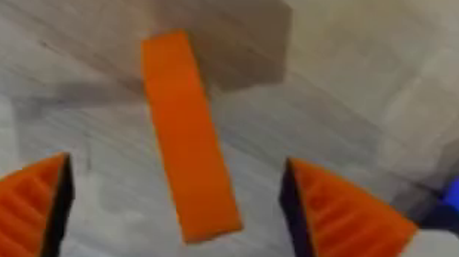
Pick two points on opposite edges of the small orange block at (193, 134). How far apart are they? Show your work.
Real size ≈ 1.9 cm
Edge pixels: (159, 144), (213, 129)
Size in the image = √((213 - 159)² + (144 - 129)²) = 56 px
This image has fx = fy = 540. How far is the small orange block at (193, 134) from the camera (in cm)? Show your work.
Depth = focal length × real size / size in the image = 540 × 1.9 / 56 = 18.3 cm
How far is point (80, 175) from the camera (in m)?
0.26
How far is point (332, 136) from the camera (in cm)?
26.1
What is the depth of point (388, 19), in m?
0.23
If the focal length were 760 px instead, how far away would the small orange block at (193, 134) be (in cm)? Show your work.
Depth = focal length × real size / size in the image = 760 × 1.9 / 56 = 25.8 cm
